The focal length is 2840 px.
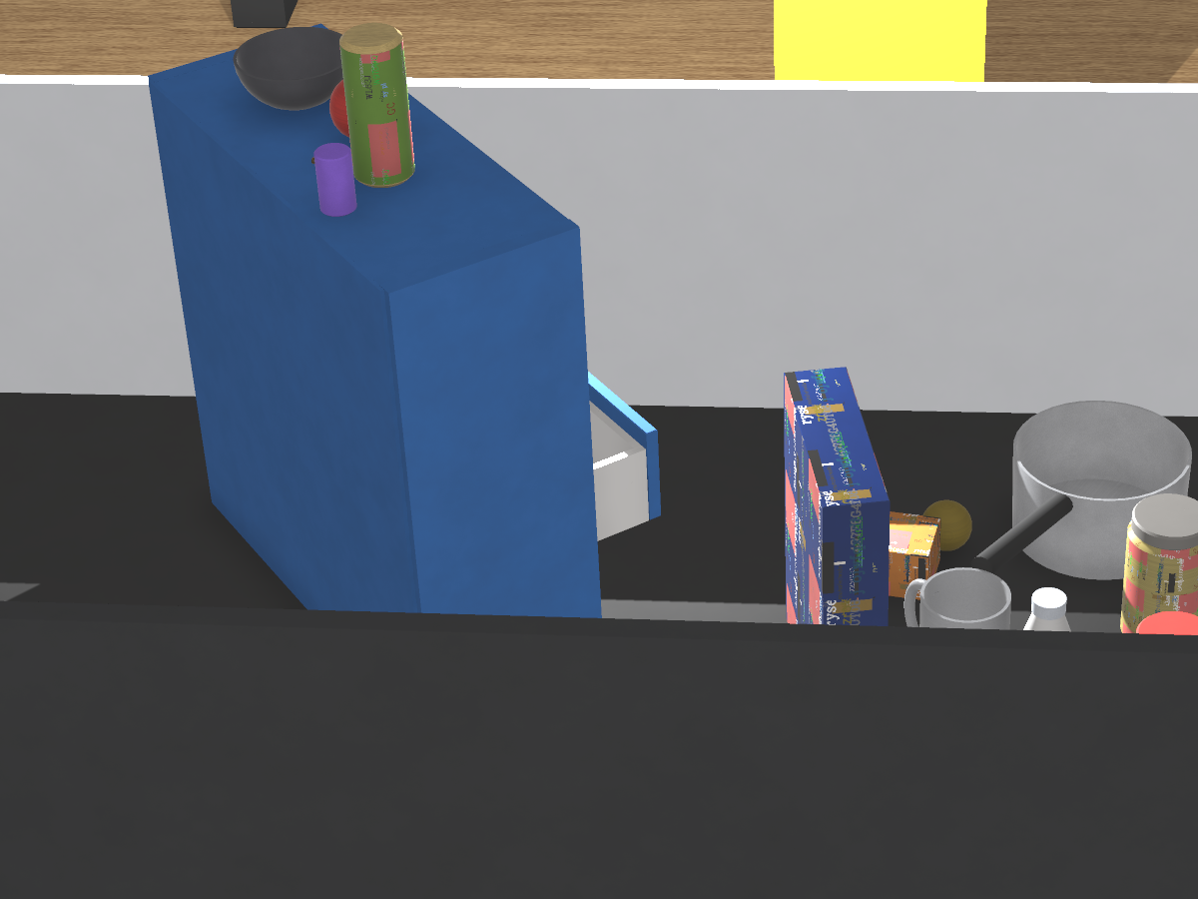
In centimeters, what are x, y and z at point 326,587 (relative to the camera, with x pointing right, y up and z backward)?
(-25.5, -13.0, -266.1)

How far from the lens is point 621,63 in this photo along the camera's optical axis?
498.0 centimetres

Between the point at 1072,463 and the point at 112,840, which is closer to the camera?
the point at 112,840

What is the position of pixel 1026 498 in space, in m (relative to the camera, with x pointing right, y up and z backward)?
(0.410, -0.047, -2.718)

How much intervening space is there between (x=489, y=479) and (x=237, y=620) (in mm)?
511

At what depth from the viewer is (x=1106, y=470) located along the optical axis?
9.312ft

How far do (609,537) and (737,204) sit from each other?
0.382m

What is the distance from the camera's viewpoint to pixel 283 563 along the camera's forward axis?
9.031 ft

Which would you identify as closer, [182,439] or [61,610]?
[61,610]

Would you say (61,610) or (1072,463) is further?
(1072,463)

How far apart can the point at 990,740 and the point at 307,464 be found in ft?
2.812

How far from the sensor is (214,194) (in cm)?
256.3

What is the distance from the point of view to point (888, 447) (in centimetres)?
291.6

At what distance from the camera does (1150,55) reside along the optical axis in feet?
16.122

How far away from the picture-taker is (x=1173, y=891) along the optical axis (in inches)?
79.03

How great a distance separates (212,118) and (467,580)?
478 mm

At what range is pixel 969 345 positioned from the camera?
117.69 inches
